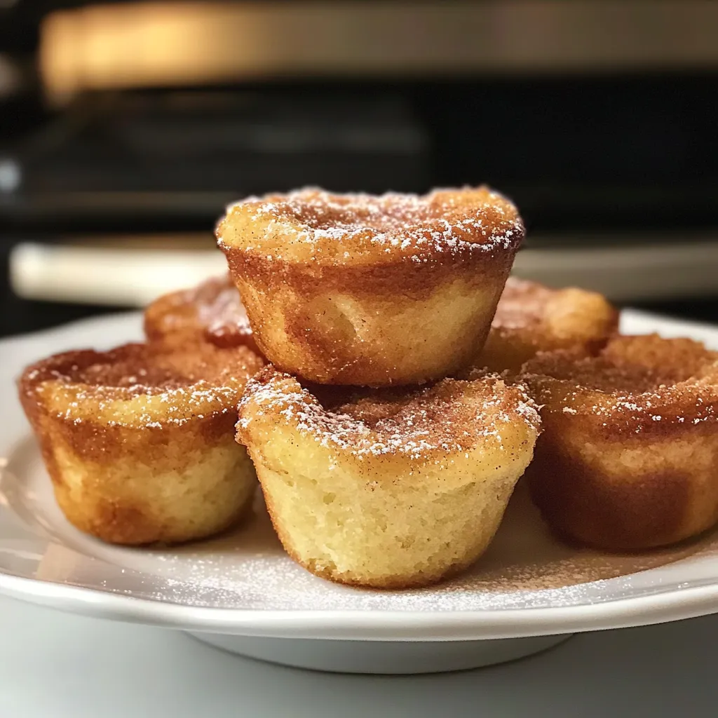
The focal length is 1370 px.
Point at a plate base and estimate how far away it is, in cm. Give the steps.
Pixel: (381, 653)
Edge pixels: (191, 635), (565, 638)
Span in pixels = sqrt((565 - 191)^2 + (638 - 635)^2) = 374 px
Real span: about 8.2 cm
Depth = focal length * real span / span in pixels = 1370 * 8.2 / 374 = 30.0 cm
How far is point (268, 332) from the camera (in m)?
0.329
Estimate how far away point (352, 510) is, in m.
0.302
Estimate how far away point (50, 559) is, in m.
0.317
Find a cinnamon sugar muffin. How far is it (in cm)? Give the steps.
Pixel: (371, 280)
Edge pixels: (236, 282), (507, 273)
Span in pixels = sqrt((507 - 236)^2 + (282 - 273)^2) = 271 px
Real span: about 6.3 cm
Depth = focal length * real span / span in pixels = 1370 * 6.3 / 271 = 31.8 cm
